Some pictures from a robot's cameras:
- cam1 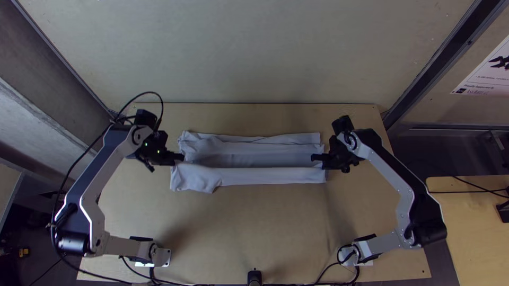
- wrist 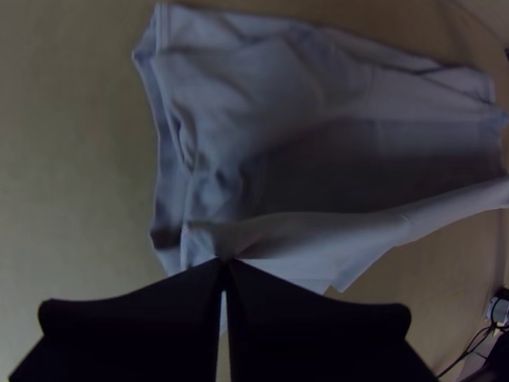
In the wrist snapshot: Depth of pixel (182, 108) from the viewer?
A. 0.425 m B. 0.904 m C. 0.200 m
C

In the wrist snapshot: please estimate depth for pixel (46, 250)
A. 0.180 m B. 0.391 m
A

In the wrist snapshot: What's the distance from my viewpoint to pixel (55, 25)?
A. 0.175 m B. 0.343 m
A

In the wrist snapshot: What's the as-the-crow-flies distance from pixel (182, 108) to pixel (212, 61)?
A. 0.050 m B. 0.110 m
A

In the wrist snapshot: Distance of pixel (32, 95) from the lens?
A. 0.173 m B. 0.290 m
A

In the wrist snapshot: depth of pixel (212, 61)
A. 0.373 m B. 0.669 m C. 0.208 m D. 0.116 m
C

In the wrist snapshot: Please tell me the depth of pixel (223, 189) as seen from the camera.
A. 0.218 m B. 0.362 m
A

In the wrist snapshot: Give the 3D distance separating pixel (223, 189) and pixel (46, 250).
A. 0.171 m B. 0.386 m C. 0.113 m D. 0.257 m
A

